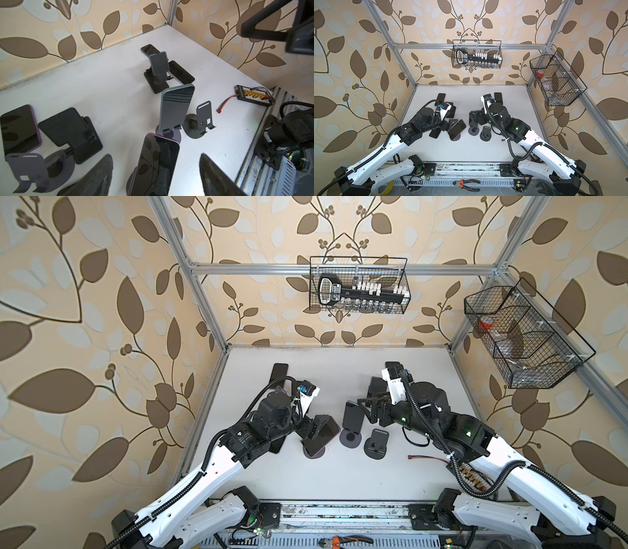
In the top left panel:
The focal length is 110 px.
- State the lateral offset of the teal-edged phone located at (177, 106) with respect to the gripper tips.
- Roughly 4.6 cm right.
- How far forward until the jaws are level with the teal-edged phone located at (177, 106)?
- The teal-edged phone located at (177, 106) is 14.8 cm ahead.
